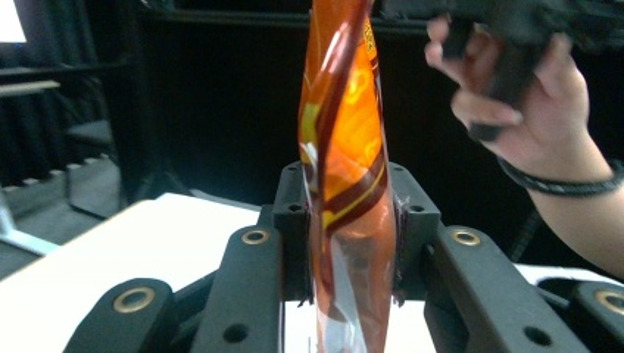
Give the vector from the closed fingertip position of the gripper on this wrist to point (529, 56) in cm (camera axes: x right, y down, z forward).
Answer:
(12.4, -8.2, 8.1)

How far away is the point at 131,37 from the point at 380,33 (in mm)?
960

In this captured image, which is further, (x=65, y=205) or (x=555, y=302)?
(x=65, y=205)

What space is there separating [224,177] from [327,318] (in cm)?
142.4

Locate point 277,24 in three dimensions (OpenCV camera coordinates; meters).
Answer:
(-0.119, -0.527, 1.098)

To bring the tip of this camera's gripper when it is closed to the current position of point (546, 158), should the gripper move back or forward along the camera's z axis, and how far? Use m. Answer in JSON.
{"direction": "forward", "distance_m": 0.147}

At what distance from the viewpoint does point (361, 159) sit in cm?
6.8

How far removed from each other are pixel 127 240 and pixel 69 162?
210.9cm

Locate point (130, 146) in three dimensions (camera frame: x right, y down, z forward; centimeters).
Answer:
(-80.4, -13.6, 140.7)

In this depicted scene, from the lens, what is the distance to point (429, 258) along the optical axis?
77 millimetres

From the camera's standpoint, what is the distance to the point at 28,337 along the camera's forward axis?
1.120ft

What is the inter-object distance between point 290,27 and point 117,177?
64.64 inches

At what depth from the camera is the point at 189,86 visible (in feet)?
4.355

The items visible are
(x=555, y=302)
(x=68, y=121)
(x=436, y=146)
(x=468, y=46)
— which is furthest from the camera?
(x=68, y=121)

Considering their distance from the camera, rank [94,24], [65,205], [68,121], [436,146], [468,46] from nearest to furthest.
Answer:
[468,46]
[436,146]
[94,24]
[65,205]
[68,121]

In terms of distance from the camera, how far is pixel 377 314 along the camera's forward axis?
0.249 feet

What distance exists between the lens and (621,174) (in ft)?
0.855

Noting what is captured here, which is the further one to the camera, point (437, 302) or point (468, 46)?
point (468, 46)

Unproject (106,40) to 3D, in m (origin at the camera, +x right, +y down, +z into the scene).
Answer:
(-0.798, -0.532, 1.231)

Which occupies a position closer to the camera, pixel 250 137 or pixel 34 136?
pixel 250 137

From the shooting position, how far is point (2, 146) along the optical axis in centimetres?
177.6

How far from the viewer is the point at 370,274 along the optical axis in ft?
0.239

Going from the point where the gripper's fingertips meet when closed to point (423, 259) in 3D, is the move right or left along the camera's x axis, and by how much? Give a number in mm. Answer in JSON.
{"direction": "right", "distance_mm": 18}

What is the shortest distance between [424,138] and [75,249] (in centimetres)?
97.6

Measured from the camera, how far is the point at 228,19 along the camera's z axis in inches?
44.84

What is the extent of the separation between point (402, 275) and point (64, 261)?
538 mm

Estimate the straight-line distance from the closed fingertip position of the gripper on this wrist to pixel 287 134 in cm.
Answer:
116.1
